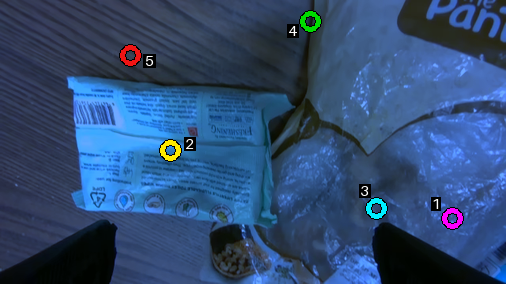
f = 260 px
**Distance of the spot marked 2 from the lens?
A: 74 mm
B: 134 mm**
B: 134 mm

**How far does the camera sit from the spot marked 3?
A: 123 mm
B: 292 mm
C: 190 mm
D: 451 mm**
A: 123 mm

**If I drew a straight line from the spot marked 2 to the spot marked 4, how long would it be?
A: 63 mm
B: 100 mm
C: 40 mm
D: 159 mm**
B: 100 mm

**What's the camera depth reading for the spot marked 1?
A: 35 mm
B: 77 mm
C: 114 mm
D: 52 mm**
C: 114 mm

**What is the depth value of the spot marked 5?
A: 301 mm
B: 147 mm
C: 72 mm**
B: 147 mm

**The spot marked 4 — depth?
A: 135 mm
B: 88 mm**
A: 135 mm

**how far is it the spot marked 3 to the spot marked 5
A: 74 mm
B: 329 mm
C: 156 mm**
C: 156 mm

